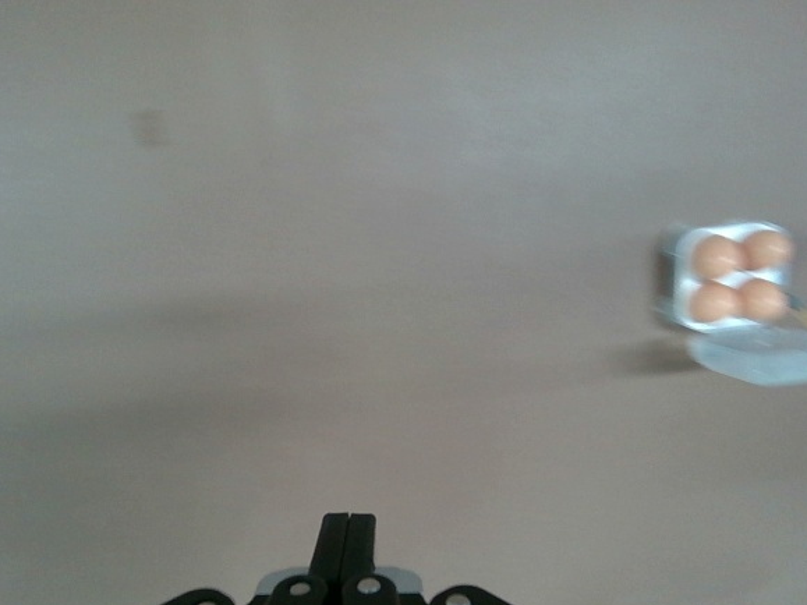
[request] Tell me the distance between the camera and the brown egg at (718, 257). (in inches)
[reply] 19.8 in.
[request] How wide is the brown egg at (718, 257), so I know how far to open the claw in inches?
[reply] 1.9 in.
